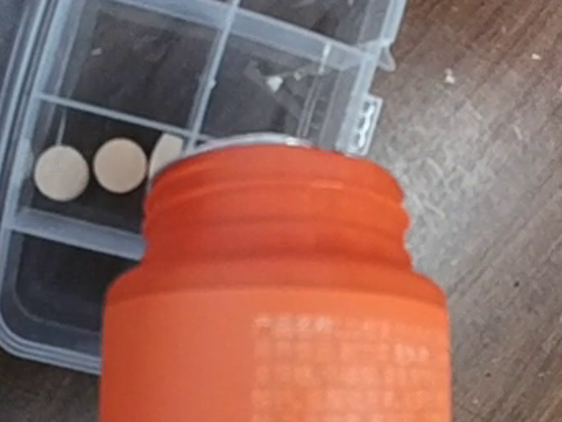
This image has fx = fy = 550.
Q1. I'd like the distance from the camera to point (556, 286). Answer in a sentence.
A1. From the lens, point (556, 286) is about 6 in away.

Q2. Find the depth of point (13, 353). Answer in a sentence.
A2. The distance from the camera to point (13, 353) is 5 in.

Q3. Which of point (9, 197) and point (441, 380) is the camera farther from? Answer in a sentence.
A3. Between point (9, 197) and point (441, 380), the greater distance from the camera belongs to point (9, 197).

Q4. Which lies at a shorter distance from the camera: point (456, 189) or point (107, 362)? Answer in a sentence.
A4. Comparing how far point (456, 189) and point (107, 362) are from the camera, the nearer is point (107, 362).

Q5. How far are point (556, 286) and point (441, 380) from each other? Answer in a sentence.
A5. From point (556, 286) to point (441, 380) it is 4 in.

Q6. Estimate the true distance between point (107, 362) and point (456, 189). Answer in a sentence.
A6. distance from point (107, 362) to point (456, 189) is roughly 4 in

